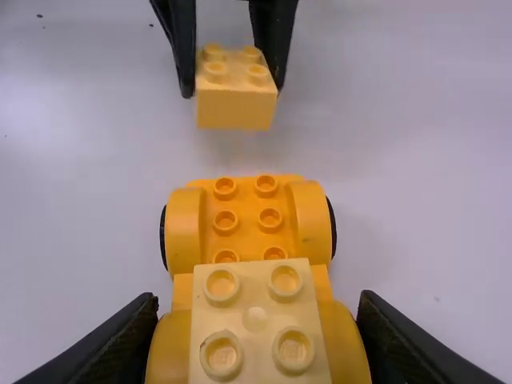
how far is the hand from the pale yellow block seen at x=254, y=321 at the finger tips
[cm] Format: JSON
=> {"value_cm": 1.9}
